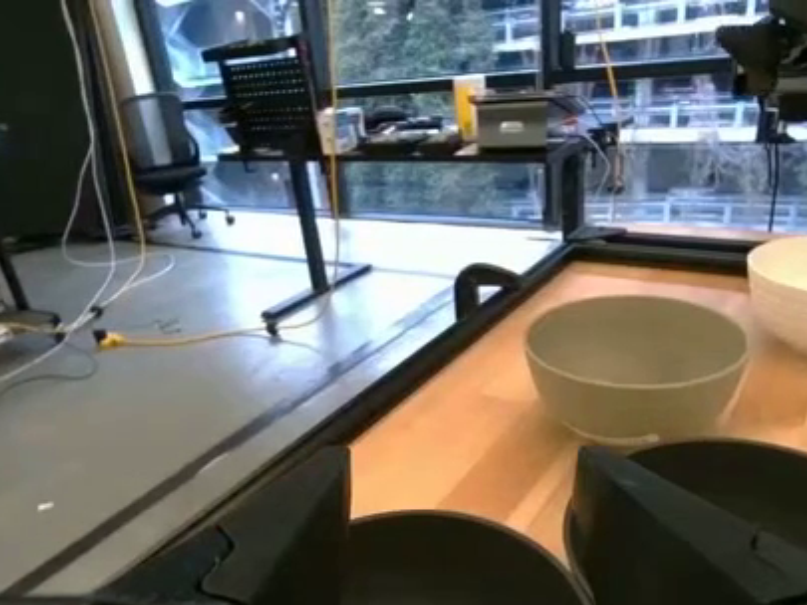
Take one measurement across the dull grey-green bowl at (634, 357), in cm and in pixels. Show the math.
Real size ≈ 12.8 cm
Opposite edges: (531, 370), (742, 370)
Size in the image = 742 - 531 = 211 px
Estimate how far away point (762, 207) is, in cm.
295.2
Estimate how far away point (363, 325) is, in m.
2.836
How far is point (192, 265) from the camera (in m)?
3.818
